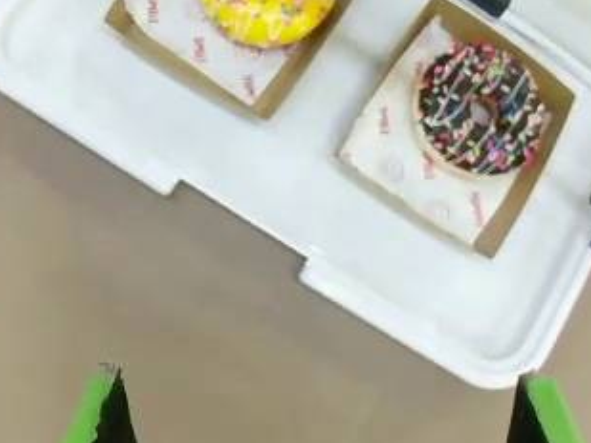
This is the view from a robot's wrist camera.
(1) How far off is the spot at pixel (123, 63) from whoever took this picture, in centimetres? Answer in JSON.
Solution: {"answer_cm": 45.3}
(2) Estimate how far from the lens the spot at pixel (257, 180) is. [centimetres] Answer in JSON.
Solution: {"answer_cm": 46.2}
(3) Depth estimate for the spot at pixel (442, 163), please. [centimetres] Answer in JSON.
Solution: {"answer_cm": 46.6}
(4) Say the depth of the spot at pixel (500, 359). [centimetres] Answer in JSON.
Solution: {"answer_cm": 46.1}
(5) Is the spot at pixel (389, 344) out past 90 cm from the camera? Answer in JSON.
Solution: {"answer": false}
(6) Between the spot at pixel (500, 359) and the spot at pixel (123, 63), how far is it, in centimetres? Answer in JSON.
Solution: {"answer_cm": 33.0}
